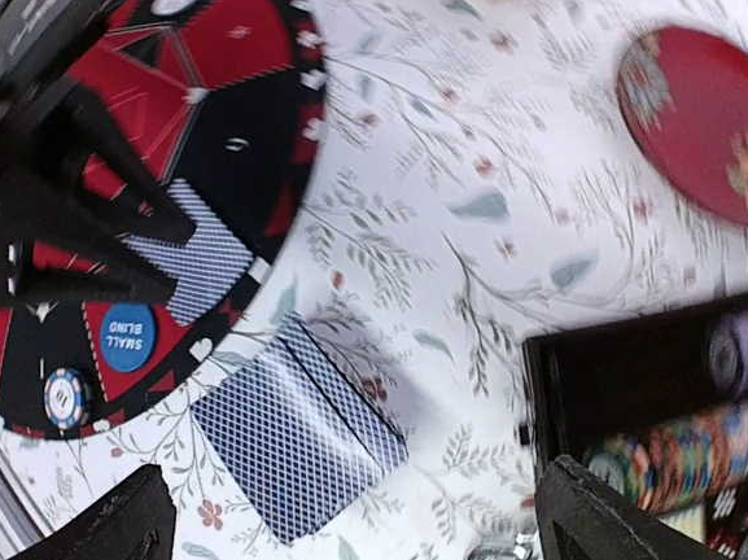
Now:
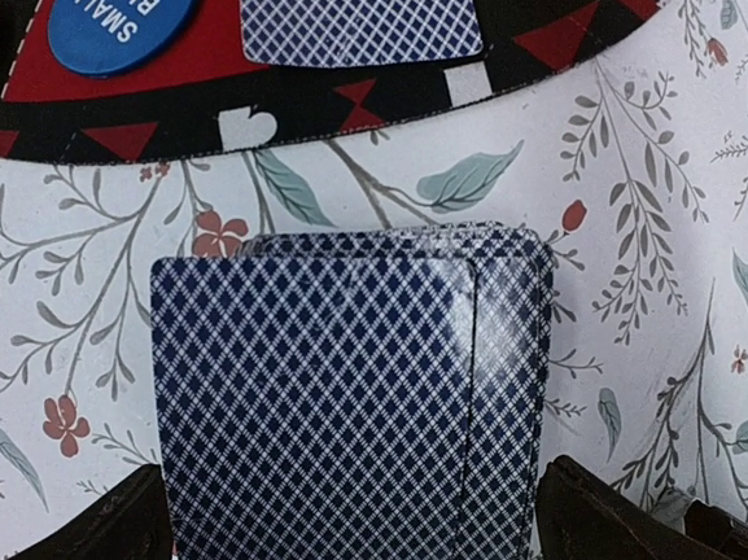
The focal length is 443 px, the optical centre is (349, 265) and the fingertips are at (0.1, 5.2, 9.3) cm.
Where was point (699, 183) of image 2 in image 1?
[397, 203]
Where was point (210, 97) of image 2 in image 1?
[183, 347]
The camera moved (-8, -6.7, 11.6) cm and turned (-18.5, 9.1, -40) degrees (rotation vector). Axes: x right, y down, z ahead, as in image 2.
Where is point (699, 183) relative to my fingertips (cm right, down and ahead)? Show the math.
Match in image 1: (397, 203)
Lens distortion: too large to triangulate
Depth by eye: about 11.2 cm
Right of the camera: about 11.5 cm
Down from the camera: about -2.7 cm
From the fingertips = (right, down, depth) - fingertips = (11.5, -2.7, 11.2) - (0.1, 5.2, 9.3) = (11.4, -7.9, 1.9) cm
Between the fingers? no
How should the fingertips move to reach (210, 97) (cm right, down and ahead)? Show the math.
Match in image 1: (183, 347)
Lens distortion: too large to triangulate
Depth by eye: about 10.3 cm
Right of the camera: about -3.5 cm
Down from the camera: about -4.3 cm
From the fingertips = (right, down, depth) - fingertips = (-3.5, -4.3, 10.3) - (0.1, 5.2, 9.3) = (-3.6, -9.5, 1.0) cm
Between the fingers? no
